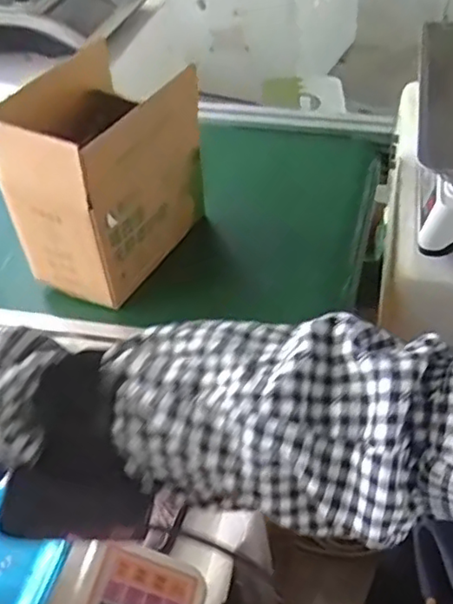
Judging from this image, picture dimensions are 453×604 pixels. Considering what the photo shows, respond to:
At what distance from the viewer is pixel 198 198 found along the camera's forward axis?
0.759 meters

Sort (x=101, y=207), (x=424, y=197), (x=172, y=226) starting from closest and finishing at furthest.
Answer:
(x=101, y=207), (x=172, y=226), (x=424, y=197)

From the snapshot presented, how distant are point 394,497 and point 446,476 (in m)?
0.026

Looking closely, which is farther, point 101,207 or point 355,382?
point 101,207

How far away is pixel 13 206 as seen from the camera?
0.625 meters

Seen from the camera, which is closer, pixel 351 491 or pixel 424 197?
pixel 351 491

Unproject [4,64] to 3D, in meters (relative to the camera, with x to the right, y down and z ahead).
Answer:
(-0.448, -0.476, 1.446)

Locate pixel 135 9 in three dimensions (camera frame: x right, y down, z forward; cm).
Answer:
(-18.3, -61.1, 147.9)

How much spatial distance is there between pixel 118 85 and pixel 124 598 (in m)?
1.382

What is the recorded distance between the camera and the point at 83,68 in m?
0.674

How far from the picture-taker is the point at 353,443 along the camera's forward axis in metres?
0.266

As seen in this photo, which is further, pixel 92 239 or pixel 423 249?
pixel 423 249

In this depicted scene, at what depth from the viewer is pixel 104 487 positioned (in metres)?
0.308

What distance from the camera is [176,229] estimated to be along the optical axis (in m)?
0.711

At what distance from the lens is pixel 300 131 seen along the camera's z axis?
0.948 m

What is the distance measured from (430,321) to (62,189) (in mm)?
499

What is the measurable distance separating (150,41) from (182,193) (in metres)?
0.956

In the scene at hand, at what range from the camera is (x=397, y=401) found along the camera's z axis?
25.5 centimetres

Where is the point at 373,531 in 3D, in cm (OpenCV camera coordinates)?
(6.5, 10.2, 25.8)

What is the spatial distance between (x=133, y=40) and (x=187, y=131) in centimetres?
95.8

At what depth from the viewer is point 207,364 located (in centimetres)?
30.4

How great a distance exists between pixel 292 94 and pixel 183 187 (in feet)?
3.125

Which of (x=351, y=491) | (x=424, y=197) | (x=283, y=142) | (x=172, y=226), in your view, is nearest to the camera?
(x=351, y=491)
